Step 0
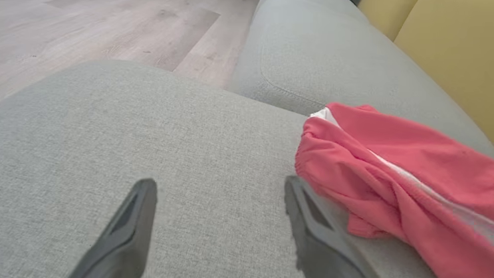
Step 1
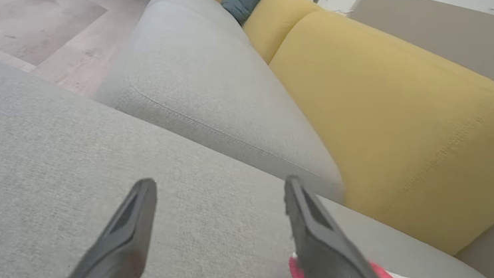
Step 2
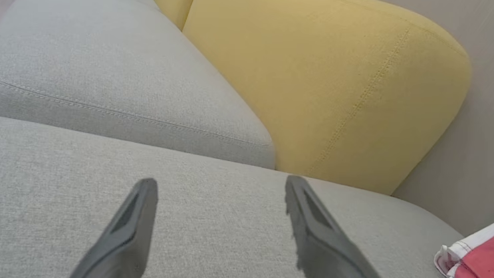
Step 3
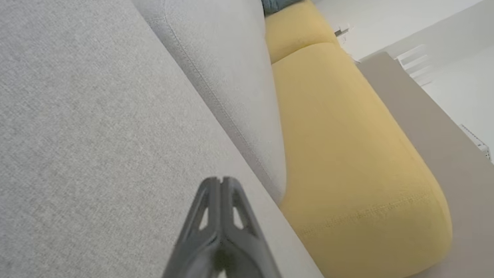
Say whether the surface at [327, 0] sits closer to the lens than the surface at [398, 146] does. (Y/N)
N
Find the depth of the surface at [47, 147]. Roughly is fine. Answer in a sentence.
The surface at [47, 147] sits about 7 inches away.
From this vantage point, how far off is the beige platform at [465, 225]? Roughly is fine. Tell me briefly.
37 inches.
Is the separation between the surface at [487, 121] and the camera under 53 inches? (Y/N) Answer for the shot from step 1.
Y
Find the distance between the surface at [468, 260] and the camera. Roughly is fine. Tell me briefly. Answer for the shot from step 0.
Close to 9 inches.
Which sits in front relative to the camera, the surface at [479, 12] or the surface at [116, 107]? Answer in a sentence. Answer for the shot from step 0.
The surface at [116, 107] is nearer the lens.
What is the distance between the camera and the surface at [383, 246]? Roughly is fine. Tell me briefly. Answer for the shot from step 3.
Roughly 31 inches from the viewpoint.
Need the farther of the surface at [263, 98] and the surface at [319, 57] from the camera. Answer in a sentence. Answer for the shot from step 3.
The surface at [319, 57] is the farther one.
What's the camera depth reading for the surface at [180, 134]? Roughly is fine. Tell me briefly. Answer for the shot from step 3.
About 13 inches.
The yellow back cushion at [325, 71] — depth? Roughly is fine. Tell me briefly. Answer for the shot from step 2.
27 inches or so.
